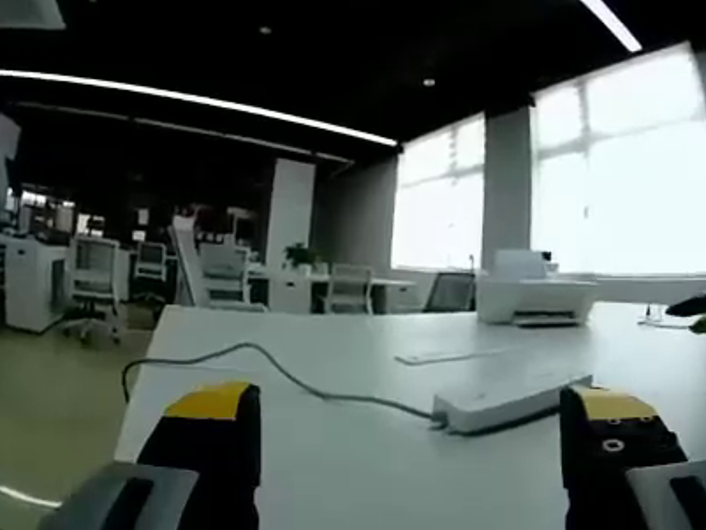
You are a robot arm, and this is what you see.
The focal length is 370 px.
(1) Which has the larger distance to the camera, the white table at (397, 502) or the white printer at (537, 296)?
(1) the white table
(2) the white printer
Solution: 2
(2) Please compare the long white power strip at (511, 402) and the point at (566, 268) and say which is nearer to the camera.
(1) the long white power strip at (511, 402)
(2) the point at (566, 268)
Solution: 1
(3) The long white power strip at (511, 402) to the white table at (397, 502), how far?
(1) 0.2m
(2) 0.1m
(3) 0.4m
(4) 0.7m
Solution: 1
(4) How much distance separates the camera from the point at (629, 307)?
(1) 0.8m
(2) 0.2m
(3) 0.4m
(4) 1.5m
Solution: 4
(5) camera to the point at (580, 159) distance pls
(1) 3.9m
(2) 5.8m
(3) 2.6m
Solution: 3
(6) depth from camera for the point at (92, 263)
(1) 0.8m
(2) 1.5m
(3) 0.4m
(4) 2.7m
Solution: 4
